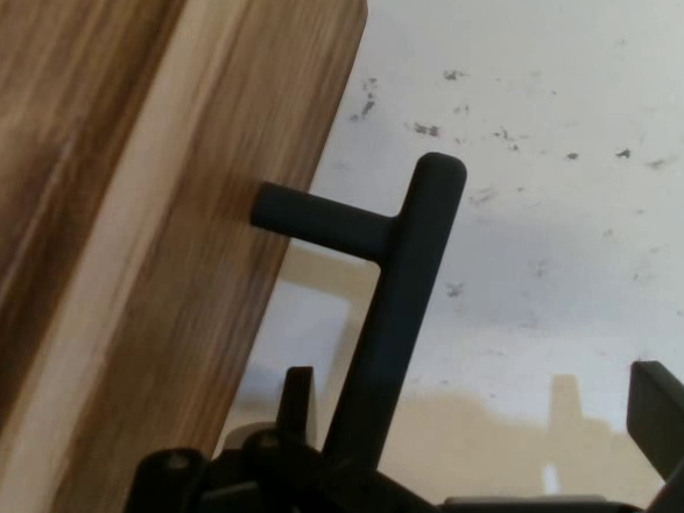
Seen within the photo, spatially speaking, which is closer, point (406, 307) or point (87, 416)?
point (87, 416)

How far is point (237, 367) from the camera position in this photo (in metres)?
0.251

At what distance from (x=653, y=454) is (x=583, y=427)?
8.4cm

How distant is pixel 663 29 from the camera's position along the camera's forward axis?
276 mm

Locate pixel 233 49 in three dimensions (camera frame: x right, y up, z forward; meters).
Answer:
(-0.026, 0.049, 0.168)

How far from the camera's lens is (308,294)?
26.7 cm

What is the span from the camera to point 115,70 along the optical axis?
0.463 feet

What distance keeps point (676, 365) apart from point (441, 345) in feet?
0.260

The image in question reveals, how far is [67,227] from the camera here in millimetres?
136

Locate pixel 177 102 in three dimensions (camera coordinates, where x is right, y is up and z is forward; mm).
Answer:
(-35, 33, 152)

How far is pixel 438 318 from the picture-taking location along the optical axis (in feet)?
0.847

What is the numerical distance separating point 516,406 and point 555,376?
1.7cm

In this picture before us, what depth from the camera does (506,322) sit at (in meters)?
0.255

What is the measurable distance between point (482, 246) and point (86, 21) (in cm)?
16.5

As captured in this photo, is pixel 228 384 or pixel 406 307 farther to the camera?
pixel 228 384

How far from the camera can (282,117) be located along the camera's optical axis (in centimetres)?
21.7

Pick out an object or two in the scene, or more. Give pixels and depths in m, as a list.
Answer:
- handle [401,299]: 0.188 m

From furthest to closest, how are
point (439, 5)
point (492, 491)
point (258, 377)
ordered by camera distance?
point (439, 5), point (258, 377), point (492, 491)
